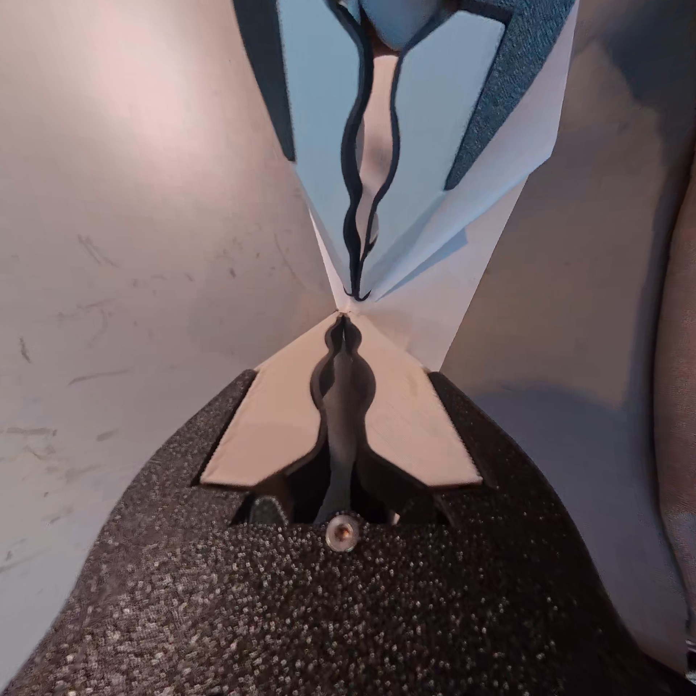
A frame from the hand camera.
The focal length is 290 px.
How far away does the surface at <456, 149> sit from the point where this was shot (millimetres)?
95mm.
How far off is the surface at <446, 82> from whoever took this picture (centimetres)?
8.5cm.
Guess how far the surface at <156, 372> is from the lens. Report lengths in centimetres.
14.5cm.
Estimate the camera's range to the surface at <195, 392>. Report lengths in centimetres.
14.5cm.
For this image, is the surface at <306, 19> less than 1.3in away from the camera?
No.
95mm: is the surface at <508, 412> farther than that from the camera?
Yes.
